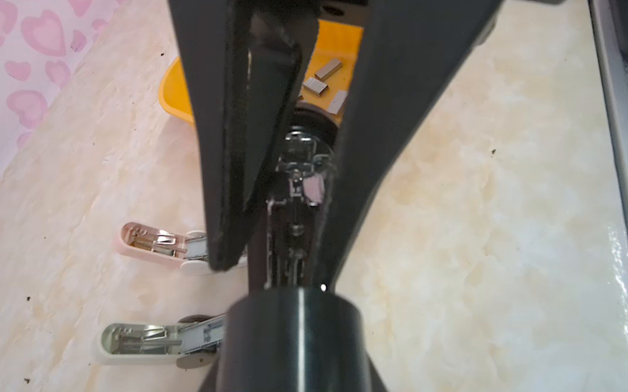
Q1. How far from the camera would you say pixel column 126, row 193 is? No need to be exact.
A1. Around 40 centimeters.

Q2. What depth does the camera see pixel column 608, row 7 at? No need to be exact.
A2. Its depth is about 30 centimeters.

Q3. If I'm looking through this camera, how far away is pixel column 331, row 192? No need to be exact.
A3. I'd say 8 centimeters.

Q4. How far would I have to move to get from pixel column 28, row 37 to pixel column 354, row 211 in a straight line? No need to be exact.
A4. It comes to 72 centimeters.

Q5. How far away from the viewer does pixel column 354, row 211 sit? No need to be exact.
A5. Roughly 8 centimeters from the viewpoint.

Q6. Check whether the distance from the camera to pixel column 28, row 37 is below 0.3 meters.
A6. nope

